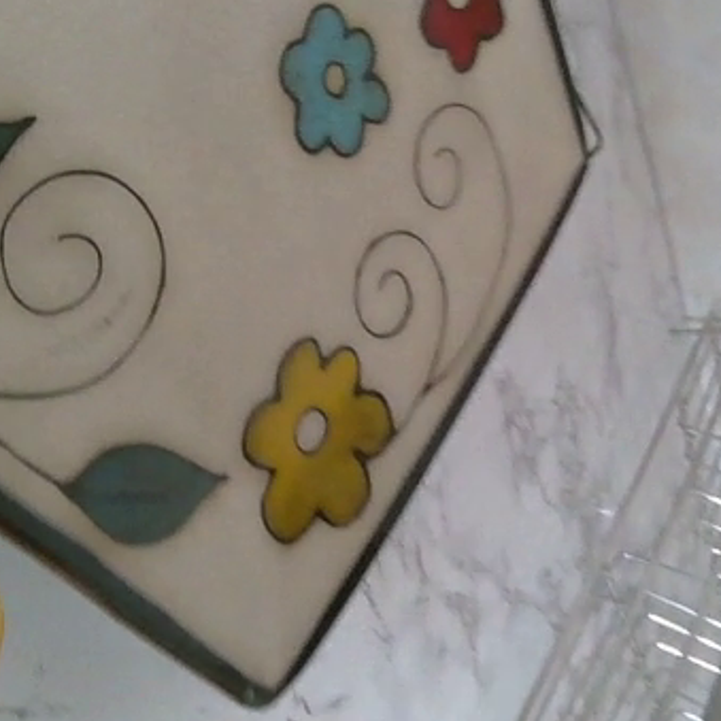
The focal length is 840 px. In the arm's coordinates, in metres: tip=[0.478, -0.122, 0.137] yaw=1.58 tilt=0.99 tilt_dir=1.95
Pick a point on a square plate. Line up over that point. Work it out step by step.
Square plate: pixel (160, 158)
Spot straight below the gripper: (10, 442)
Gap right in the image ≈ 0.037 m
Gap up in the image ≈ 0.049 m
Image right, in the arm's axes = (cos(yaw), sin(yaw)) = (cos(1.58), sin(1.58)) = (-0.009, 1.000)
Image up, in the arm's axes = (-sin(yaw), cos(yaw)) = (-1.000, -0.009)
Move = gap right * image right + gap up * image up = 0.037 * (-0.009, 1.000) + 0.049 * (-1.000, -0.009) = (-0.049, 0.037) m
Goal = tip + move = (0.478, -0.122) + (-0.049, 0.037) = (0.429, -0.085) m
Length of the move = sqrt((-0.049)^2 + 0.037^2) = 0.061 m
Lined up already (within 0.02 m)? 0.061 >= 0.02, so no
